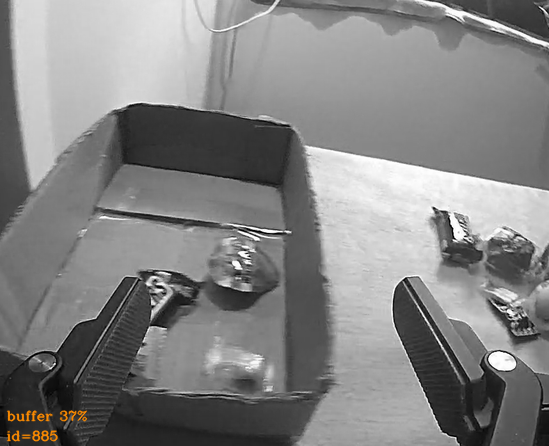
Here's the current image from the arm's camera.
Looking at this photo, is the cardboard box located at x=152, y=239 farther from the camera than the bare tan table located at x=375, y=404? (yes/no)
Yes.

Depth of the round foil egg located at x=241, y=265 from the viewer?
25.1 cm.

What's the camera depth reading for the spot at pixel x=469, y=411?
6.7 cm.

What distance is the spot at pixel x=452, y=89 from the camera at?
79.2 cm.

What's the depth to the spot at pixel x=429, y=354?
9.0 cm.

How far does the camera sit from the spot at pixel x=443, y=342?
8.6 cm.

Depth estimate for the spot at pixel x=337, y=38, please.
74.7 cm.

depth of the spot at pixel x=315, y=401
14.5 cm.

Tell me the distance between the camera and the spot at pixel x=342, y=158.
44.2 cm.

